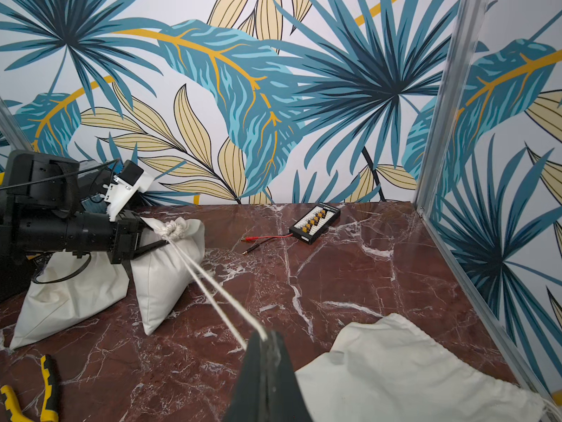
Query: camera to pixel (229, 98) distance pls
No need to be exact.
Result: The range from the camera to pixel (229, 98) is 62 cm.
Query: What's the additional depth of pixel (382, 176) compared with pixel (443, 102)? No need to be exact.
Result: The range offset of pixel (382, 176) beyond pixel (443, 102) is 13 cm.
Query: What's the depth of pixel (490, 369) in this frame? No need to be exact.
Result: Relative to the camera, pixel (490, 369) sits at a depth of 37 cm.
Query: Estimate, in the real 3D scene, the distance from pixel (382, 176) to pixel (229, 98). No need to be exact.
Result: As the crow flies, pixel (382, 176) to pixel (229, 98) is 47 cm.
